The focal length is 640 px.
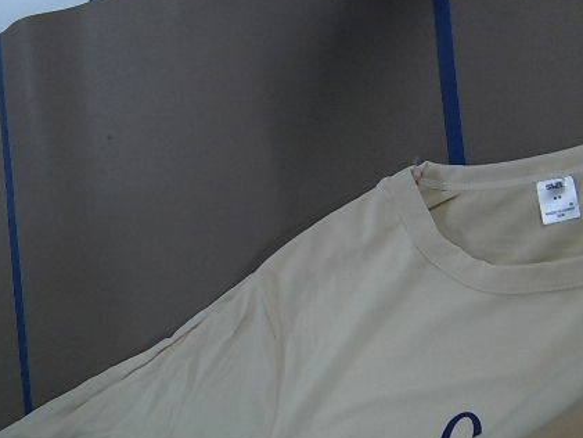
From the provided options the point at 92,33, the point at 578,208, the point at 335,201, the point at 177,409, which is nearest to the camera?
the point at 578,208

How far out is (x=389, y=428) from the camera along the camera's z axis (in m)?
0.418

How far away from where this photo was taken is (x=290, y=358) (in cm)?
45.5

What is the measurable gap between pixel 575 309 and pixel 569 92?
0.127m

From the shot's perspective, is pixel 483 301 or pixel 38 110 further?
pixel 38 110

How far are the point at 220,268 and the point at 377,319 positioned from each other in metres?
0.127

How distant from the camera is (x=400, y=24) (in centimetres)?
42.6

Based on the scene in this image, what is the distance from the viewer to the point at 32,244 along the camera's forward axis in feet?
1.850

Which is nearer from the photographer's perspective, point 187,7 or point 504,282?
point 504,282

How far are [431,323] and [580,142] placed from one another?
140 millimetres

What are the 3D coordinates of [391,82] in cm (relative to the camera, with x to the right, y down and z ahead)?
(6.6, -9.0, 42.8)

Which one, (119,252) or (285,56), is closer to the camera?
(285,56)

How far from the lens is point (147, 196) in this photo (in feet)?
1.678

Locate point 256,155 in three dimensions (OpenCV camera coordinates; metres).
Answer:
(-0.025, -0.046, 0.470)

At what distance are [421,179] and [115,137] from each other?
0.256 m

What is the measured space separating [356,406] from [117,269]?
0.745 feet

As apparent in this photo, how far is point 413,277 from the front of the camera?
41.7 centimetres

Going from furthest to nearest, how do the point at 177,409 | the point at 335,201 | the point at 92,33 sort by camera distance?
the point at 92,33 > the point at 177,409 > the point at 335,201

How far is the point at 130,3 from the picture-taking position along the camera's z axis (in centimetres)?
51.8

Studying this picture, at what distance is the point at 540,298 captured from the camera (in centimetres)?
38.4

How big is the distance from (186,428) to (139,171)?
0.207m

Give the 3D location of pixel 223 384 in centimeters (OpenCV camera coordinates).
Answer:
(-5.1, 12.5, 47.7)

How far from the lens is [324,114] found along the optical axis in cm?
44.8
